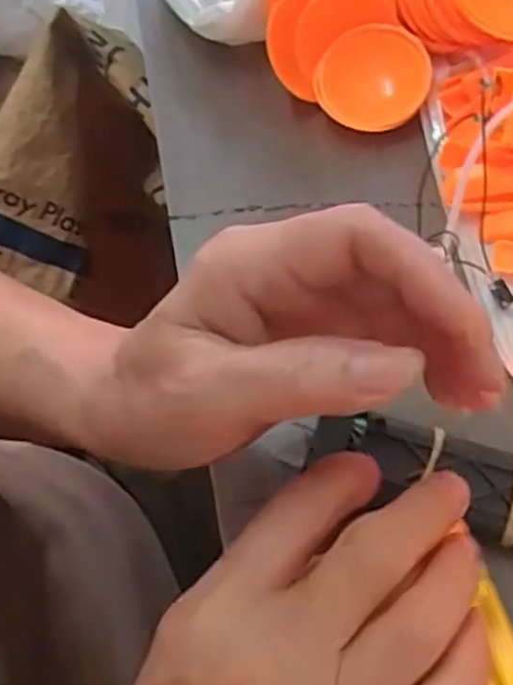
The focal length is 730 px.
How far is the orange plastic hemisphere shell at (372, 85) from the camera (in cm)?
36.8
